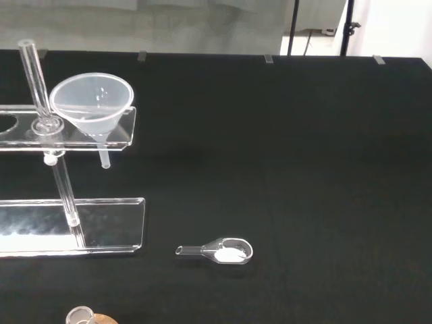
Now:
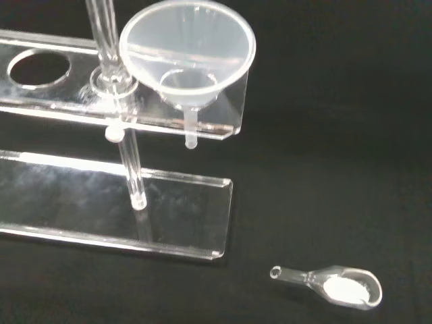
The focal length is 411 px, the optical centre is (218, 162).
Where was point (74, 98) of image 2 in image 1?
[21, 138]
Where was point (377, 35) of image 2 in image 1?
[244, 90]
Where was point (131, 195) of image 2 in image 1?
[67, 213]
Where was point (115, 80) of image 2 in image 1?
[48, 125]
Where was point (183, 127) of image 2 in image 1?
[96, 146]
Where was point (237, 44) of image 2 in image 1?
[123, 94]
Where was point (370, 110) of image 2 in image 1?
[242, 140]
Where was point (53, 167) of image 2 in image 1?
[4, 207]
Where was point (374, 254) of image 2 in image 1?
[248, 231]
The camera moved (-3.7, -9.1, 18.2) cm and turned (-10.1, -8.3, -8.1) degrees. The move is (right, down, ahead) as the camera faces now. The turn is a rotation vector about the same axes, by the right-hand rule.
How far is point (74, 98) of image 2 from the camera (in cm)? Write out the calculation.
In image 1: (21, 138)
Lens distortion: small
Without the rotation = (21, 138) rotated by (10.1, 8.3, 8.1) degrees = (95, 44)
Parallax in y = 44 - 98 = -54 px
Pixels from centre = 44 - 162 = -118 px
Depth = (focal length · move down - pixels from centre · move ahead) / parallax = (411 · (-9.1) - (-118) · 18.2) / (-54) = (-3740.1 - (-2147.6)) / (-54) = -1592.5 / (-54) = 29.5 cm
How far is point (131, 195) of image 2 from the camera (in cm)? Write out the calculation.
In image 1: (67, 213)
Lens distortion: small
Without the rotation = (67, 213) rotated by (10.1, 8.3, 8.1) degrees = (131, 123)
Parallax in y = 123 - 195 = -72 px
Pixels from centre = 123 - 162 = -39 px
Depth = (focal length · move down - pixels from centre · move ahead) / parallax = (411 · (-9.1) - (-39) · 18.2) / (-72) = (-3740.1 - (-709.8)) / (-72) = -3030.3 / (-72) = 42.1 cm
